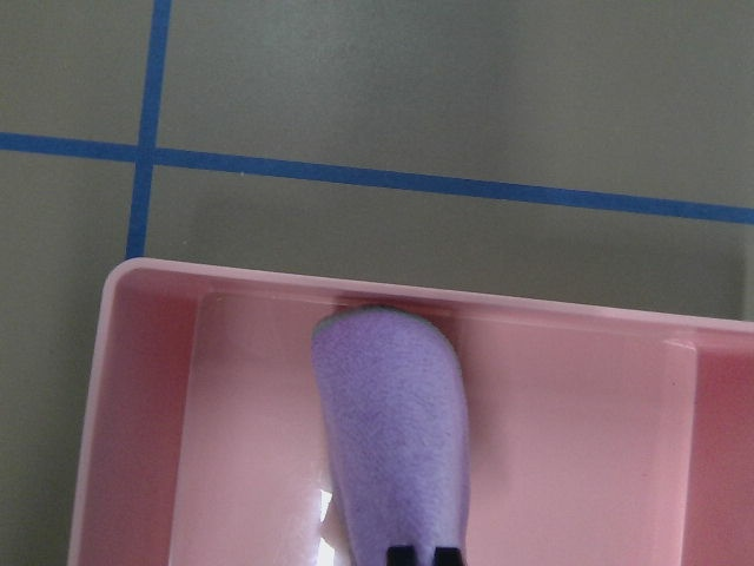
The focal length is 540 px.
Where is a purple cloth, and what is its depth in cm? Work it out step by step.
Position in the image: (385, 366)
Edges: (329, 447), (466, 425)
Apparent span = sqrt((466 - 329)^2 + (447 - 425)^2) = 139 px
Physical span ≈ 6.0 cm
Distance = focal length * physical span / apparent span = 540 * 6.0 / 139 = 23.3 cm
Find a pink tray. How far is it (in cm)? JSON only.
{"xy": [610, 415], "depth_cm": 32.1}
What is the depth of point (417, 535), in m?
0.201
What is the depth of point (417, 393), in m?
0.226
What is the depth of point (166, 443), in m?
0.285
